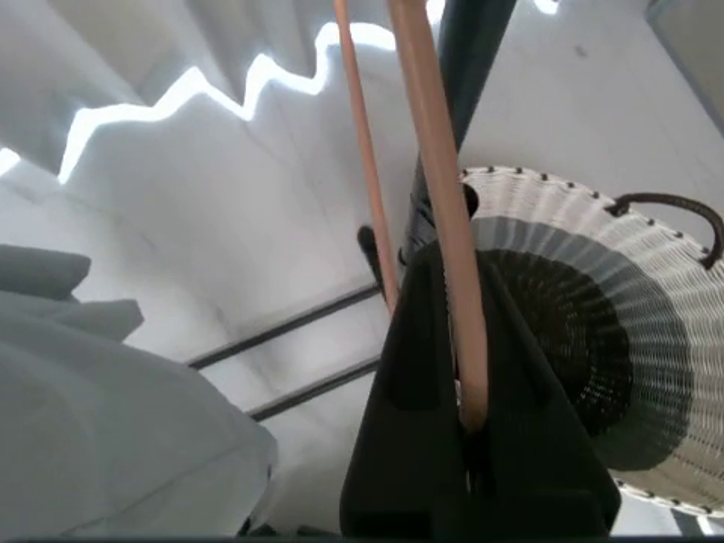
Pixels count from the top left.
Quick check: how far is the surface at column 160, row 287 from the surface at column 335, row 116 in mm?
Around 548 mm
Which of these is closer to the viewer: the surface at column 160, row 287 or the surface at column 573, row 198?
The surface at column 573, row 198
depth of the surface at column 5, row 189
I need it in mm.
Around 1092 mm
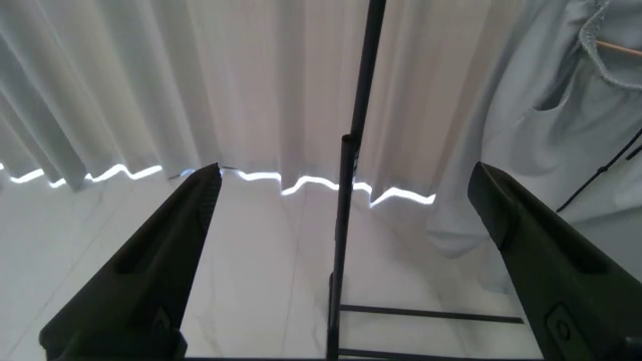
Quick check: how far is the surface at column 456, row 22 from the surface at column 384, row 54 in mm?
Around 217 mm
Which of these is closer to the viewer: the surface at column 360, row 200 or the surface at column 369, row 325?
The surface at column 369, row 325
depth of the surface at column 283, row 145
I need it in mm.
Around 1255 mm
